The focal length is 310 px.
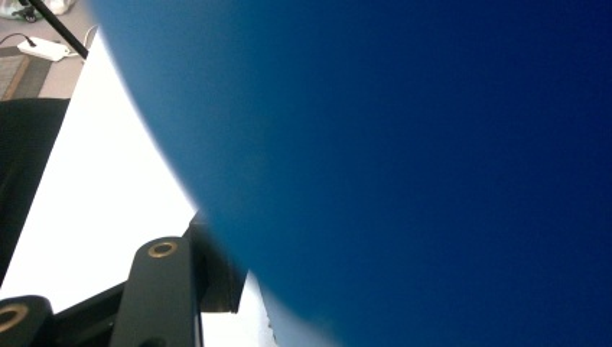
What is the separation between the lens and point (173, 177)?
194mm

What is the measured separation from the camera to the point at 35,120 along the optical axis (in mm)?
325

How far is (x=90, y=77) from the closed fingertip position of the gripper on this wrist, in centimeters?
24.4

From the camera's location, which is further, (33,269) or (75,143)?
(75,143)

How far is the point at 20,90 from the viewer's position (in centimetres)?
130.2

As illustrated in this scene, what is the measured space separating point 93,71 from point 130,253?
176 millimetres

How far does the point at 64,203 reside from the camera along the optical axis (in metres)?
0.183

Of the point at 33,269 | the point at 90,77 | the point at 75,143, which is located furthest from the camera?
the point at 90,77

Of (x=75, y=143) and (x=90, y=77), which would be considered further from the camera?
(x=90, y=77)

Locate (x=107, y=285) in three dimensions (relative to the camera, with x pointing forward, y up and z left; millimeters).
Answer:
(155, -55, 98)

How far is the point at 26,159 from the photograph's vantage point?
0.304 meters

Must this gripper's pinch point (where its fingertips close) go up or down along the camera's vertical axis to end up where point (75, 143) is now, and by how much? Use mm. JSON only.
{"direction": "up", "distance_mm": 29}

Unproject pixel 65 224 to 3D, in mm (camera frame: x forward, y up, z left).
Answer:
(174, -28, 134)

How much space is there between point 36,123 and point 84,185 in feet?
0.674

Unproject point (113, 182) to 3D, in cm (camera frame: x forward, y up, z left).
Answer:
(19.1, -0.5, 11.7)

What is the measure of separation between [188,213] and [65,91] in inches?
59.31

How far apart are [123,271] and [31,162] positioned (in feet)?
0.767

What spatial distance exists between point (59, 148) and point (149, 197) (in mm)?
81

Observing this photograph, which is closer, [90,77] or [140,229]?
[140,229]

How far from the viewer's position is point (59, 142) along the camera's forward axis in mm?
211

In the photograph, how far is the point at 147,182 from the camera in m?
0.191

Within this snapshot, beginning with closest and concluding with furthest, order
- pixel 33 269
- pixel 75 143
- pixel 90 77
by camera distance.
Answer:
pixel 33 269 < pixel 75 143 < pixel 90 77

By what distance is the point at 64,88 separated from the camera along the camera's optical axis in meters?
1.314

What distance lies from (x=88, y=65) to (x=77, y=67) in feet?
4.865

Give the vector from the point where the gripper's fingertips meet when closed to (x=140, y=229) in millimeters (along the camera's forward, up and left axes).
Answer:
(60, -22, 100)

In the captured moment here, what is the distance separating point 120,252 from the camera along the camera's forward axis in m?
0.165
